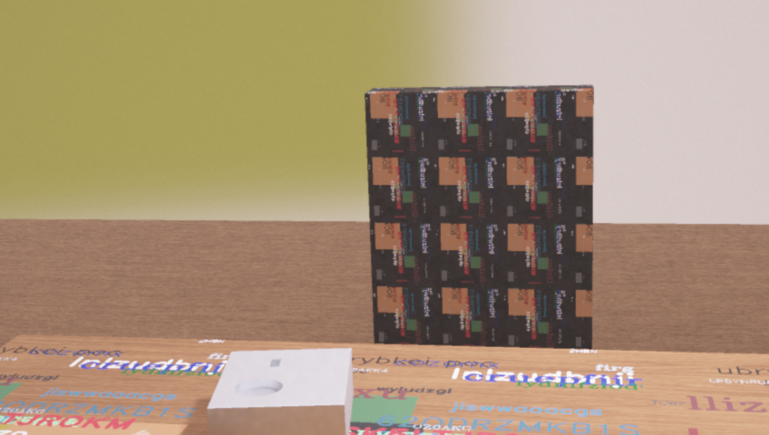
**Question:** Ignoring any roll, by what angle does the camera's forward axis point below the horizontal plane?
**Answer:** 13°

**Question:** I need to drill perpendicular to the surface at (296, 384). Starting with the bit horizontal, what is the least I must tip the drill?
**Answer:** 90°

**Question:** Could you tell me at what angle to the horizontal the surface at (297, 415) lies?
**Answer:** 90°

